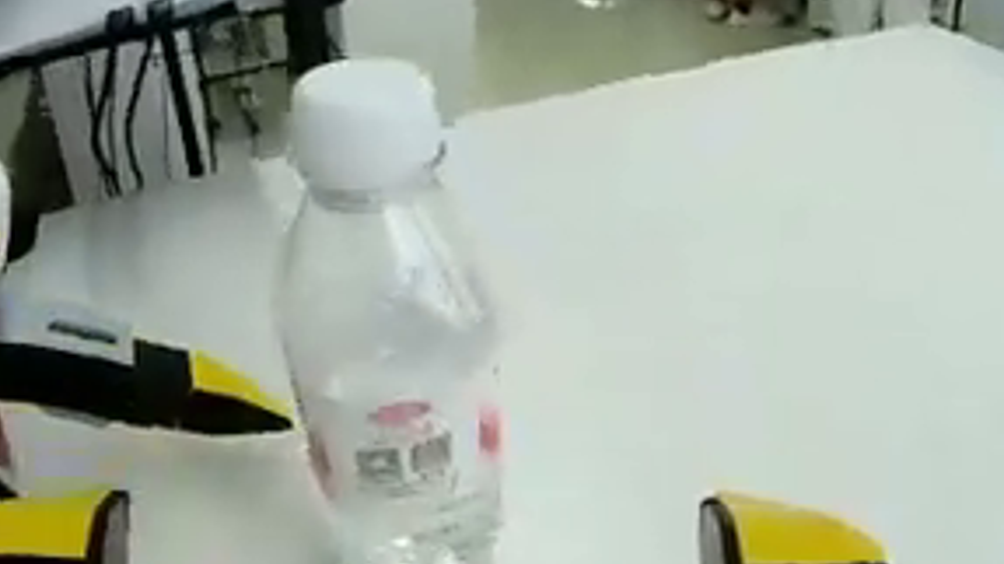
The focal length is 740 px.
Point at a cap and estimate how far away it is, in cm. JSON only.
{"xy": [365, 117], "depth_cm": 15.1}
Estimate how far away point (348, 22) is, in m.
1.907
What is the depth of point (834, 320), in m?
0.323
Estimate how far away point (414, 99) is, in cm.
15.5
